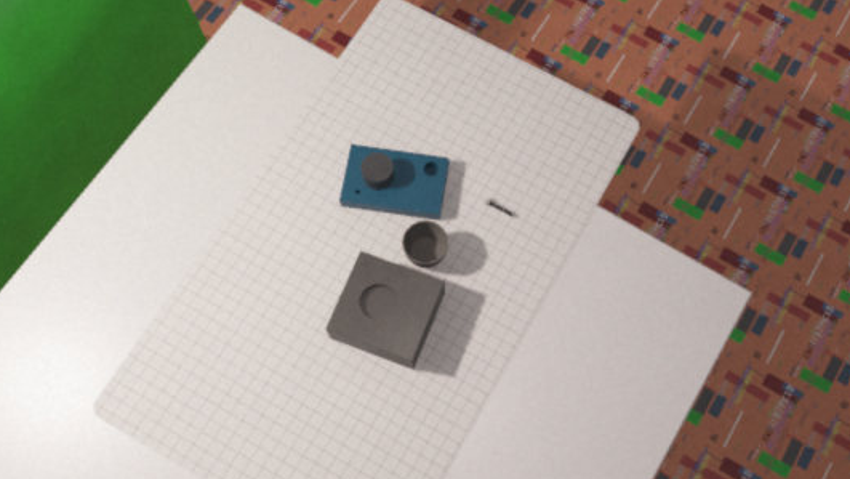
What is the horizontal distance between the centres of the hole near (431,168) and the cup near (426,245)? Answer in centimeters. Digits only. 10.0
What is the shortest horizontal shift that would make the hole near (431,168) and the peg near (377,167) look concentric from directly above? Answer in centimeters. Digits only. 6.3
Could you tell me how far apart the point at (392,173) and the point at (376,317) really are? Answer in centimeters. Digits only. 17.5
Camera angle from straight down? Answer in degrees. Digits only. 21
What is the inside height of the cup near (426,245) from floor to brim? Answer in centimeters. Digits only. 3.4
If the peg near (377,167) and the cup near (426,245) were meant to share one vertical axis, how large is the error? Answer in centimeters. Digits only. 10.7
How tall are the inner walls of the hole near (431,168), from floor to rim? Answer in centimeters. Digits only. 1.4
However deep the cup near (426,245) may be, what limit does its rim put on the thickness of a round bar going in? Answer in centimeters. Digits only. 5.0
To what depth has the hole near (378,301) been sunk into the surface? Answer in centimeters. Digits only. 0.7
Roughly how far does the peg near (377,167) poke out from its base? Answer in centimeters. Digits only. 2.5
